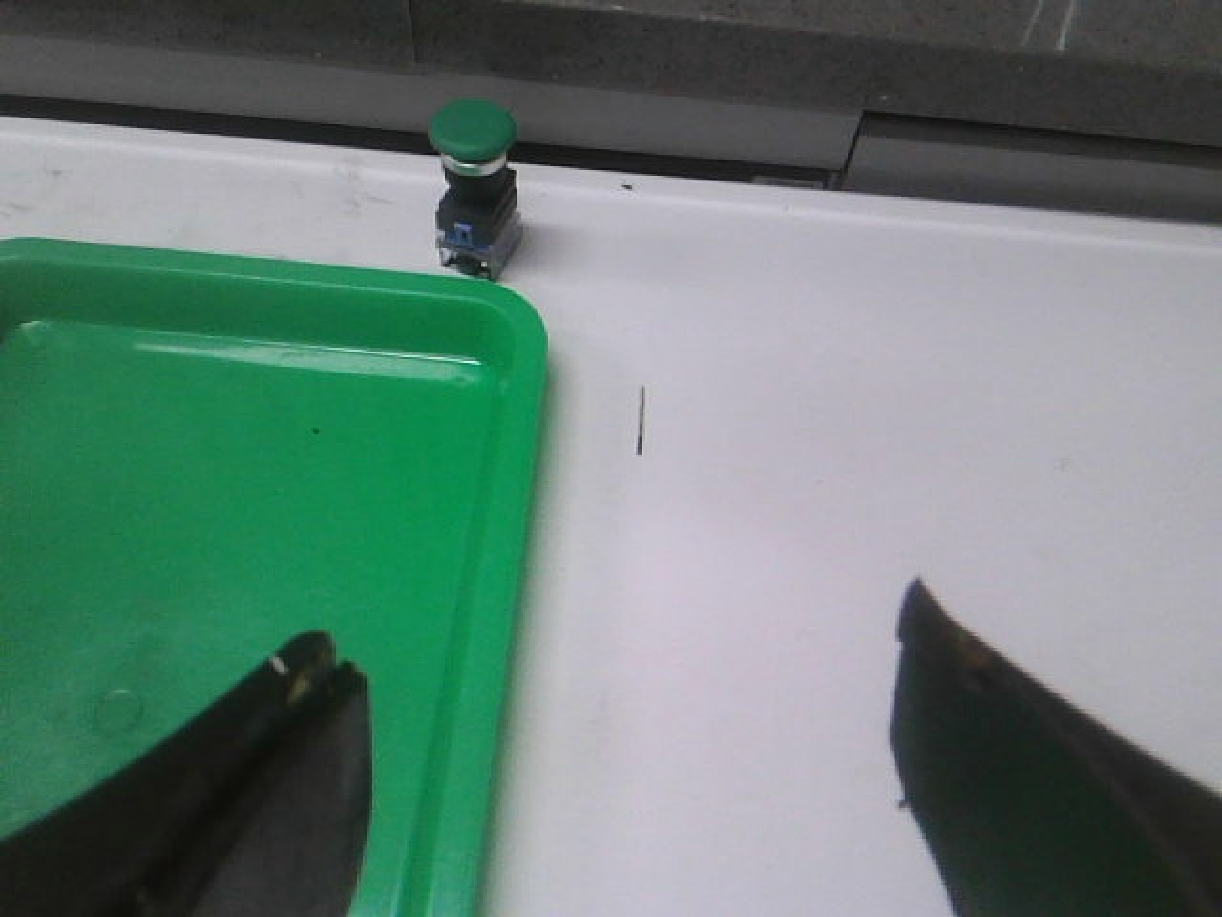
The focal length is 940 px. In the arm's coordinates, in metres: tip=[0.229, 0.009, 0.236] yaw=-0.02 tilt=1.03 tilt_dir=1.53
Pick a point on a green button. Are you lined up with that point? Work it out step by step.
Green button: at (472, 128)
Going straight down, the gripper lands: below the picture
Offset right in the picture ≈ -0.056 m
Offset up in the picture ≈ 0.307 m
Picture right, in the arm's axes = (cos(yaw), sin(yaw)) = (cos(-0.02), sin(-0.02)) = (1.000, -0.020)
Picture up, in the arm's axes = (-sin(yaw), cos(yaw)) = (0.020, 1.000)
Move = offset right × picture right + offset up × picture up = -0.056 × (1.000, -0.020) + 0.307 × (0.020, 1.000) = (-0.050, 0.308) m
Target = tip + move = (0.229, 0.009) + (-0.050, 0.308) = (0.179, 0.317) m
Length of the move = √((-0.050)² + 0.308²) = 0.312 m
Lined up (within 0.02 m)? 0.312 ≥ 0.02, so no
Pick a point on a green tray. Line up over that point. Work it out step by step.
Green tray: at (256, 453)
Going straight down, the gripper lands: below the picture
Offset right in the picture ≈ -0.141 m
Offset up in the picture ≈ 0.186 m
Picture right, in the arm's axes = (cos(yaw), sin(yaw)) = (cos(-0.02), sin(-0.02)) = (1.000, -0.020)
Picture up, in the arm's axes = (-sin(yaw), cos(yaw)) = (0.020, 1.000)
Move = offset right × picture right + offset up × picture up = -0.141 × (1.000, -0.020) + 0.186 × (0.020, 1.000) = (-0.137, 0.189) m
Target = tip + move = (0.229, 0.009) + (-0.137, 0.189) = (0.092, 0.198) m
Length of the move = √((-0.137)² + 0.189²) = 0.233 m
Lined up to begin with (within 0.02 m)? 0.233 ≥ 0.02, so no
